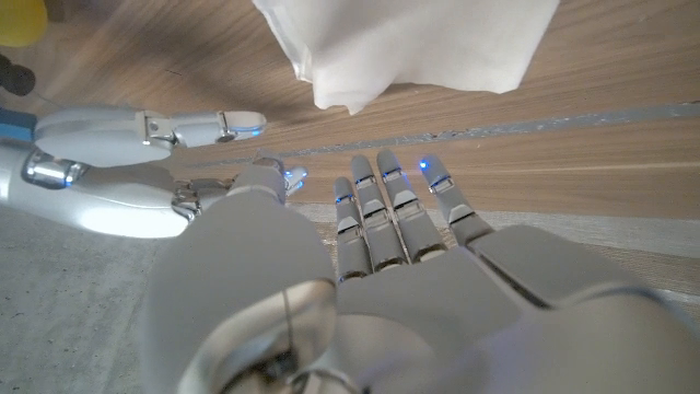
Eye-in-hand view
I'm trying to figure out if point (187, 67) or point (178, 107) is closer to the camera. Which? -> Point (187, 67).
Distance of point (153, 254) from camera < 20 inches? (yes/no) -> No.
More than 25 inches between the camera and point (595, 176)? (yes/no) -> No.
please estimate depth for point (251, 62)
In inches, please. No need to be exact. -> 10 inches.
